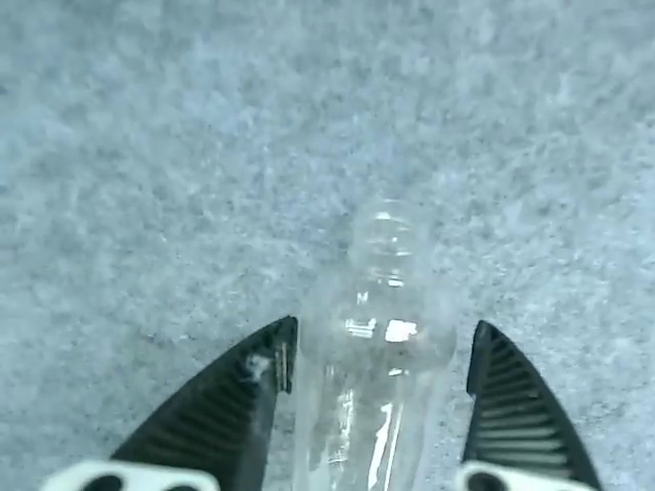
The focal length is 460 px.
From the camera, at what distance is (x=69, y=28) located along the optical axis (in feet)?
0.370

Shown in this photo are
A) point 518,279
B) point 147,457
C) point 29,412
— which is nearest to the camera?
point 147,457

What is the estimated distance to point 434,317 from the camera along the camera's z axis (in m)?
0.136

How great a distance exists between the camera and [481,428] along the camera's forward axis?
86mm

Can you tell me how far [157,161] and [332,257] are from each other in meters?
0.055

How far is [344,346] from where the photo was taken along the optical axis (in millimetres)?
140

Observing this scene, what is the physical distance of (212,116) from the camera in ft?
0.395

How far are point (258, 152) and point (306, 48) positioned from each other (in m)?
0.029

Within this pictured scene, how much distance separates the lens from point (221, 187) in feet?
0.422

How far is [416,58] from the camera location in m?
0.112

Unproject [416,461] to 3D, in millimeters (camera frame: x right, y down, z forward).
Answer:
(26, 74, 160)

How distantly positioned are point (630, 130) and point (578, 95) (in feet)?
0.055

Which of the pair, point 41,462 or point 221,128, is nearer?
point 221,128

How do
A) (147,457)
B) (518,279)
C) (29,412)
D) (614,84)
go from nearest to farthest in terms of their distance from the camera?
1. (147,457)
2. (614,84)
3. (518,279)
4. (29,412)

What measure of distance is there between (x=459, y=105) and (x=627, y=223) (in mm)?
58

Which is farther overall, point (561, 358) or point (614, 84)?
point (561, 358)

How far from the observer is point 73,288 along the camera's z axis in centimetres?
14.6

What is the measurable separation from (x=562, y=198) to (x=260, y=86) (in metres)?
0.085

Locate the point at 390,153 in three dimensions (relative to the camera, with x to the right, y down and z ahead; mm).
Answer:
(14, -24, 122)

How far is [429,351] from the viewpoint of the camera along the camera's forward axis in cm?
13.9

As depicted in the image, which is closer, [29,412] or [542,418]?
[542,418]

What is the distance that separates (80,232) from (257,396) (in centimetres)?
8.0

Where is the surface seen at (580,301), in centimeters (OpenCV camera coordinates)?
(7.2, 1.6, 13.8)
